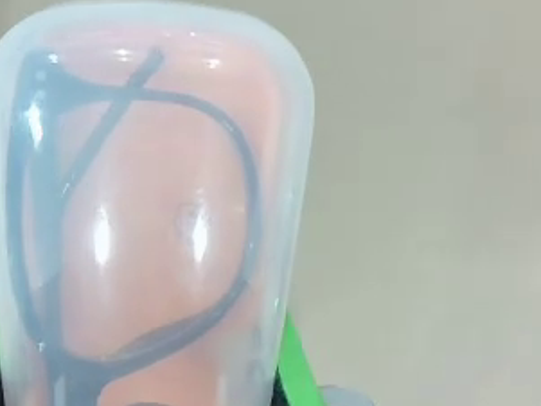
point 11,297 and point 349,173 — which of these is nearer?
point 11,297

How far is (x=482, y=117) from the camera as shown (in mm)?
279

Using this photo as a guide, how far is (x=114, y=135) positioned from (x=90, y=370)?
0.149ft

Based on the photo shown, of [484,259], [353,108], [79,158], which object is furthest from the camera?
[484,259]

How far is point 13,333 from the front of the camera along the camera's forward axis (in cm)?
11.5

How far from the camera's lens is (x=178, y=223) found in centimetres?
11.4

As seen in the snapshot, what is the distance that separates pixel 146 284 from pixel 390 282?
199 millimetres

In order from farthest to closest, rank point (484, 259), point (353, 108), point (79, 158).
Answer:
1. point (484, 259)
2. point (353, 108)
3. point (79, 158)

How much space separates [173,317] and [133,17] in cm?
5.5

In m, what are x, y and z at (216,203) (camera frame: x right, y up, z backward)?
(-0.010, 0.000, -0.115)

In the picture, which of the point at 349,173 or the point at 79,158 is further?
the point at 349,173

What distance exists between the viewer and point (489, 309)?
1.016 feet

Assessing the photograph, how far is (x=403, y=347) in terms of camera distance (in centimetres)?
30.9

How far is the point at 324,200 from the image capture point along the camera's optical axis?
0.279 metres

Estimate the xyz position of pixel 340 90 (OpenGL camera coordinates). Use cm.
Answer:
(3.0, 4.7, -26.6)

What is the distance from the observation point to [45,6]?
0.237 m

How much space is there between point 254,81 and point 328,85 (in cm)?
15.7

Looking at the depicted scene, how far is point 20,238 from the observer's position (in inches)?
4.36

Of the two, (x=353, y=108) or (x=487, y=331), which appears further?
(x=487, y=331)

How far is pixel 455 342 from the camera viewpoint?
0.312 meters

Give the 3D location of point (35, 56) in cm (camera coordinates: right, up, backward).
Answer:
(-4.1, 2.6, -10.6)

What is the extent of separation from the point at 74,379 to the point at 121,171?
0.138 ft

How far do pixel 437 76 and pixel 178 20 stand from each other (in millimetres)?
186
